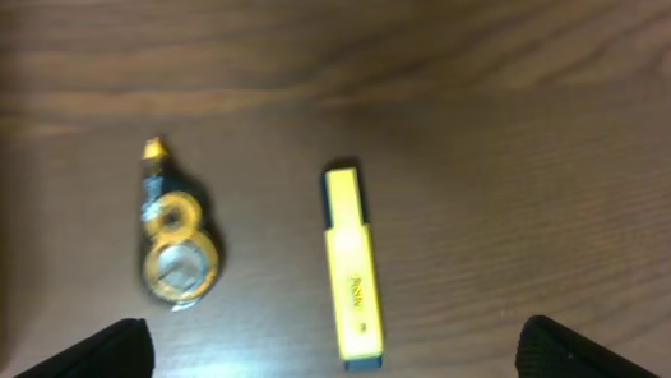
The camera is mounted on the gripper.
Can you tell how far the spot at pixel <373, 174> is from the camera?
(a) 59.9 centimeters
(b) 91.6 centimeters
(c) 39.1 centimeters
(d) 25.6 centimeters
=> d
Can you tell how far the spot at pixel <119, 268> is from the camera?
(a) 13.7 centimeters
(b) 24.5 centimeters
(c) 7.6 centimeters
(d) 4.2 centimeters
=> b
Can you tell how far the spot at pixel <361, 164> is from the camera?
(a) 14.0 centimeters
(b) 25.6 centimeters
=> b
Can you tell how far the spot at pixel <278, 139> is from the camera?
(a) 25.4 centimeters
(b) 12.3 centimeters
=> a
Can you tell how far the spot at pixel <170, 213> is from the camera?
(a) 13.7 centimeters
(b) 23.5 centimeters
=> b
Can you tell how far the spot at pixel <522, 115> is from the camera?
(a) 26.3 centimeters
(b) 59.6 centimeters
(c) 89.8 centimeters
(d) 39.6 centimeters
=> a
